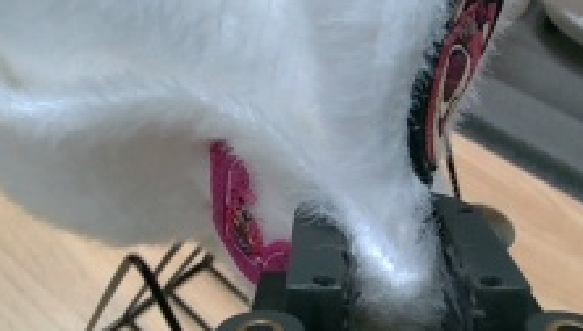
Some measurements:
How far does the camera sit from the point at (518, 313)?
That's 7.3cm.
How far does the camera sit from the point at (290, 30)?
That's 8.3cm.
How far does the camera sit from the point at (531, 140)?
That's 143.5cm.
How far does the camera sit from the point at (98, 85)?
That's 10.4cm.
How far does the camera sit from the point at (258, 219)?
That's 10.3cm.
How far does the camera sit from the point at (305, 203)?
That's 9.2cm.
